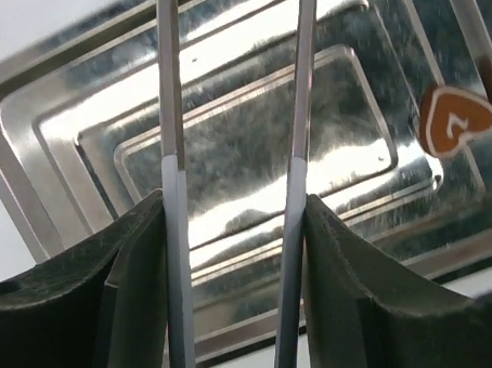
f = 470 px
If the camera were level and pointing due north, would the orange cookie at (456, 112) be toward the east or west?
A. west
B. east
B. east

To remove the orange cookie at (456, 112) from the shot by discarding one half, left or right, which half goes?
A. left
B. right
B. right

